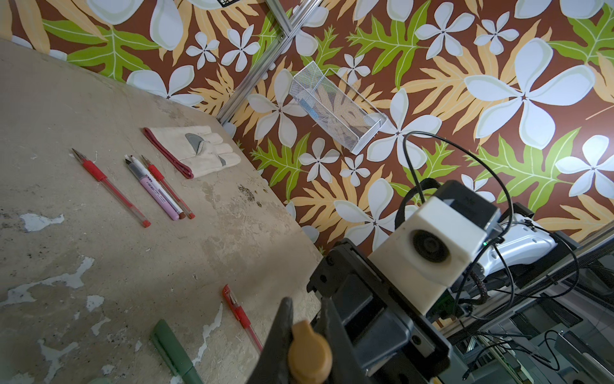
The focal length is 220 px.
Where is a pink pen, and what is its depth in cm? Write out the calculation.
Pixel: (144, 179)
Edges: (128, 159), (176, 219)
Span in pixels = sqrt((176 - 128)^2 + (219 - 159)^2) = 77 px
Physical span: about 12.0 cm
Distance = focal length * physical span / span in pixels = 220 * 12.0 / 77 = 34.3 cm
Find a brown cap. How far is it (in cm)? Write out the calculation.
Pixel: (310, 355)
Edges: (288, 352), (331, 352)
Span in pixels = 331 - 288 = 43 px
Physical span: about 1.2 cm
Distance = focal length * physical span / span in pixels = 220 * 1.2 / 43 = 6.1 cm
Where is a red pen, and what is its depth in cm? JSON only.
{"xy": [101, 178], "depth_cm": 29.2}
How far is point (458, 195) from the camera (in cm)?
11.9
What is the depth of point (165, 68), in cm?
57.2
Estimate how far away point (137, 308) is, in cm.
23.5
